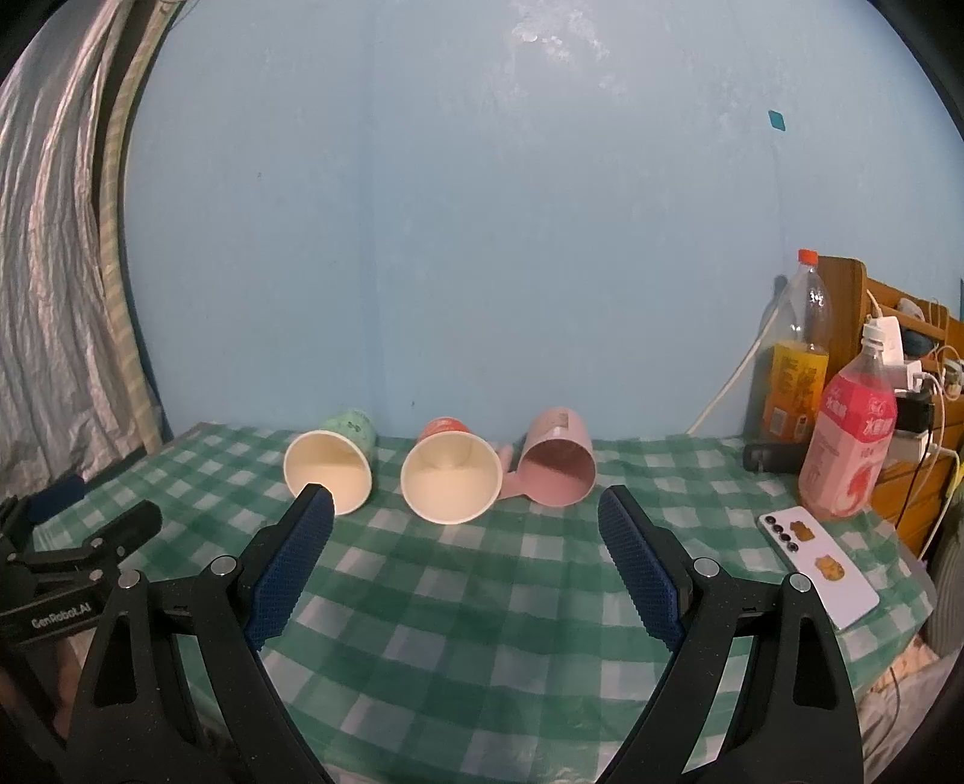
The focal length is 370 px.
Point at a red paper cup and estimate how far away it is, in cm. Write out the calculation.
Position in the image: (450, 477)
Opposite edges: (411, 448), (490, 506)
Size in pixels = sqrt((490 - 411)**2 + (506 - 448)**2) = 98 px
Real size ~ 8.7 cm
Depth = focal length * real size / size in pixels = 370 * 8.7 / 98 = 32.8 cm
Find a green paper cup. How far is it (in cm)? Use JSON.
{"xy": [332, 465], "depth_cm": 35.8}
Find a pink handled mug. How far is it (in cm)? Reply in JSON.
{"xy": [558, 462], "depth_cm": 38.5}
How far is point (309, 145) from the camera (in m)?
0.385
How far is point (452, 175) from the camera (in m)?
0.382
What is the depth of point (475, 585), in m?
0.247
